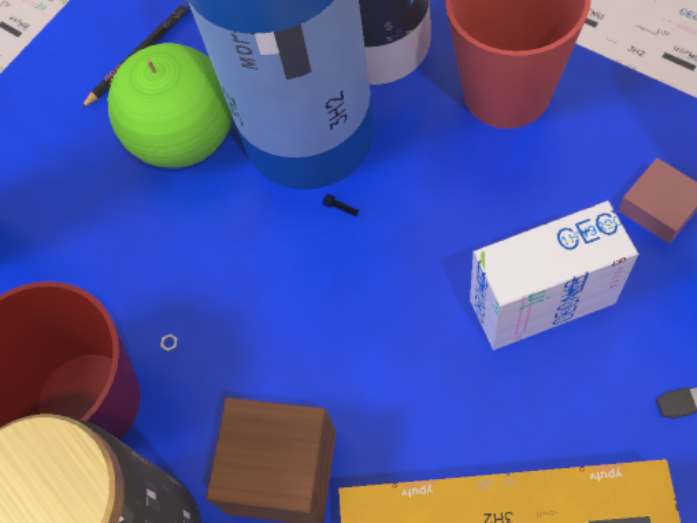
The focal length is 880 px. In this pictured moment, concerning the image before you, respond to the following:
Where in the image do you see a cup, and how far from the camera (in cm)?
[514, 19], 56.7 cm

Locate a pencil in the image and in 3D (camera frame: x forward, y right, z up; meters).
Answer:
(147, 41), at (0.627, -0.143, 0.156)

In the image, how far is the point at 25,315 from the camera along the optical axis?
489 millimetres

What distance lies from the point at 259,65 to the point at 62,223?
8.05 inches

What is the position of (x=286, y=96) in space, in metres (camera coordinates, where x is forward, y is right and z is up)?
(0.479, -0.033, 0.090)

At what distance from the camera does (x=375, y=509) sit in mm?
448

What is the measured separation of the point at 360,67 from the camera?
0.505 m

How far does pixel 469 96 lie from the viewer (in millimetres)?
563

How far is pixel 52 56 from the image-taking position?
25.16 inches

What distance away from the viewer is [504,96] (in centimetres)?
53.5

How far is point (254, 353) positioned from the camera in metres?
0.527

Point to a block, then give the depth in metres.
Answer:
(663, 200), 0.523 metres

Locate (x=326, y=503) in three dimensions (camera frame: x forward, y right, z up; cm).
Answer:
(48.6, -1.2, -13.4)

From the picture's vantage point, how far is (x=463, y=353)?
514 millimetres
